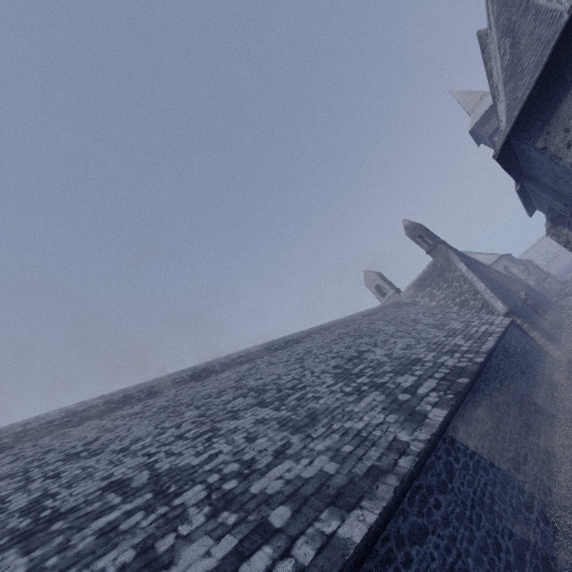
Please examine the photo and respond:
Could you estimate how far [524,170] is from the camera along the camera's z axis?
42.2 feet

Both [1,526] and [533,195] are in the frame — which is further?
[533,195]

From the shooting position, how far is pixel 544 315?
63.0ft

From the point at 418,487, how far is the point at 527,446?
181 inches

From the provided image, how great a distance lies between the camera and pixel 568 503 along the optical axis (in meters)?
5.73

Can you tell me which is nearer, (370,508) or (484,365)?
(370,508)

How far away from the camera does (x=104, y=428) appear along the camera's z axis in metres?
7.51

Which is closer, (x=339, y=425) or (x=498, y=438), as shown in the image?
(x=339, y=425)

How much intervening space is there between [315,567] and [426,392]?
5.25m

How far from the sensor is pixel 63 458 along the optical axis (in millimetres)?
6230

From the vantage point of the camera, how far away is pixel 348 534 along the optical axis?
361 centimetres

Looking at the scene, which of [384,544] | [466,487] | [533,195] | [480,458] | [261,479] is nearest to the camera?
[384,544]

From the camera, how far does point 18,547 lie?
395 cm

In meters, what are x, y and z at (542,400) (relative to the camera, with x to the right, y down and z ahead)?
(8.55, 3.83, 9.55)

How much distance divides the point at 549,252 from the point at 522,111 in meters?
94.6

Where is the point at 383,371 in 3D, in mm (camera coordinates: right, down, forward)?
(3117, 2719, 9109)

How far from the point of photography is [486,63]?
14.0 m

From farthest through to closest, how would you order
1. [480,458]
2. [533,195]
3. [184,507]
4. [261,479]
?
1. [533,195]
2. [480,458]
3. [261,479]
4. [184,507]

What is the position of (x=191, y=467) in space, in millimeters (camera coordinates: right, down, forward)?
(-1762, 3398, 5344)

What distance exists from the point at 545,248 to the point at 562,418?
95262 mm

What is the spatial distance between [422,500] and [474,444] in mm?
2500

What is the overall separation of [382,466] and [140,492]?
161 inches

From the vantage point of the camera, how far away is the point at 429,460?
208 inches
